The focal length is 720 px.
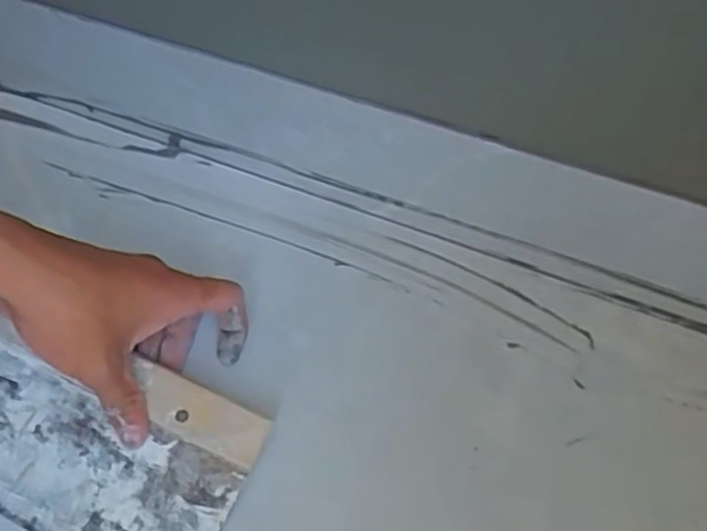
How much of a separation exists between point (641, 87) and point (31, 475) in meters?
0.387

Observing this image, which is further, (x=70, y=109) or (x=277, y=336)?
(x=70, y=109)

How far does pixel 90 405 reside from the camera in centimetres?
40.0

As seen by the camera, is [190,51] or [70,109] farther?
[70,109]

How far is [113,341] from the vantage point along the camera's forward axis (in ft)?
1.170

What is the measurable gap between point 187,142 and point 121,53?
0.261 feet

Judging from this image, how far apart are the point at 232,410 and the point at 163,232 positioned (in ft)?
0.495

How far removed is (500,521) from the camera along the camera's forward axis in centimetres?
39.4

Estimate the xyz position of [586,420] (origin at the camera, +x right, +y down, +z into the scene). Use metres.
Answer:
(0.129, 0.089, 0.427)

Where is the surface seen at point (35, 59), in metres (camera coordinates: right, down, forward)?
(-0.230, -0.148, 0.498)

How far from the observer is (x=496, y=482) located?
0.404 m

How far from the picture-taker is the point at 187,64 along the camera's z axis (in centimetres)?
43.7

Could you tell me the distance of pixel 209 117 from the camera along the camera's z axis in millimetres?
475

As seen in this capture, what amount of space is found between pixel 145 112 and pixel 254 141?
3.43 inches

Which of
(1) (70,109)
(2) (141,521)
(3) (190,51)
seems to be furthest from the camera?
(1) (70,109)

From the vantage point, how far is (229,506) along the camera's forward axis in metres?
0.380

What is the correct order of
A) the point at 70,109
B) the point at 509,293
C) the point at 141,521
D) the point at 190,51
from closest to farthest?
the point at 141,521 < the point at 190,51 < the point at 509,293 < the point at 70,109

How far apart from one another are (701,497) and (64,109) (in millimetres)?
491

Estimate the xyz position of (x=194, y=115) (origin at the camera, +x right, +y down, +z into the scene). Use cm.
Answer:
(-10.9, -10.0, 48.0)

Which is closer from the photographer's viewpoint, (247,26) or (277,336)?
(247,26)

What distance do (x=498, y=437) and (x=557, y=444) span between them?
0.108ft

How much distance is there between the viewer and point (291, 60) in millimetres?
421

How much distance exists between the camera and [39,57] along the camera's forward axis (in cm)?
49.5
